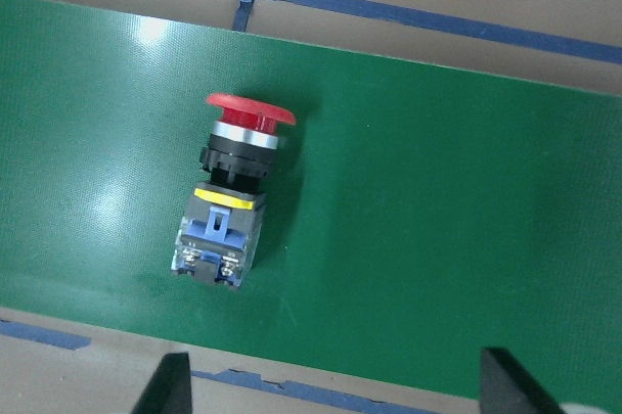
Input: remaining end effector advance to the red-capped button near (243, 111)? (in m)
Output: Estimated 0.045 metres.
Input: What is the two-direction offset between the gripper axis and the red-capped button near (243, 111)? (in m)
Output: It's 0.034 metres left and 0.087 metres up in the gripper's frame.
